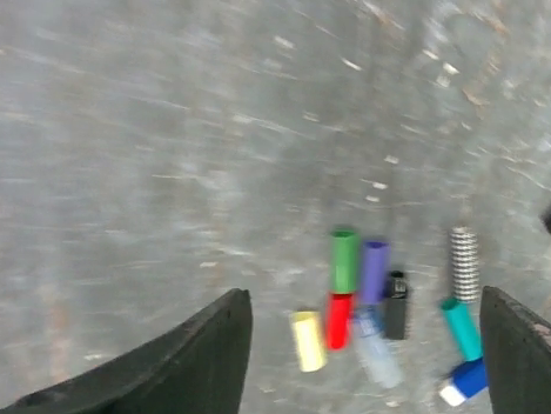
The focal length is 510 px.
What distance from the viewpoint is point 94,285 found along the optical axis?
0.308 m

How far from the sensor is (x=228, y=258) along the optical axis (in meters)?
0.274

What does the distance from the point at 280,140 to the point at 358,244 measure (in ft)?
0.205

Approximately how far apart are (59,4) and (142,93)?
2.18 inches

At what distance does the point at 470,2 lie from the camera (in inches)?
7.97

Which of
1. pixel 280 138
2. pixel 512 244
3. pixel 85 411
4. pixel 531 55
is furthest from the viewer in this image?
pixel 280 138

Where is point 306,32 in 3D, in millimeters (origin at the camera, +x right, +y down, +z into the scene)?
(14, -77, 229)

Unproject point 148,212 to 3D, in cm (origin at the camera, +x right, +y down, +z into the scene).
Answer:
(-6.4, 0.3, 28.3)

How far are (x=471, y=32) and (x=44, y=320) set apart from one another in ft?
0.942

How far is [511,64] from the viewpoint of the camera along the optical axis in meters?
0.202

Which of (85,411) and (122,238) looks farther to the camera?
(122,238)

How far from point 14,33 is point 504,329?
0.889 ft

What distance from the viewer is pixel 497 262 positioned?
0.226m

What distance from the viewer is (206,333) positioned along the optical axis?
10.9 centimetres

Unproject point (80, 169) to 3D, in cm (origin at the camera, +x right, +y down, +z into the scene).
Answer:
(-9.9, -1.9, 29.0)

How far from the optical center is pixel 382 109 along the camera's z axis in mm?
226

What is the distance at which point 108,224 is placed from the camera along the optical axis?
293mm

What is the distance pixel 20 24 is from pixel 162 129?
8.5 cm

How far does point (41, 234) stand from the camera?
0.311 m

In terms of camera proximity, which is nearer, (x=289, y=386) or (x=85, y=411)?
(x=85, y=411)

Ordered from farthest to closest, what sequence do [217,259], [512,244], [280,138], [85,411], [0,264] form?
[0,264] > [217,259] > [280,138] > [512,244] > [85,411]

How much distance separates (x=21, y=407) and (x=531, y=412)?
85 millimetres

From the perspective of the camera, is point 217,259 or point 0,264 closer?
point 217,259
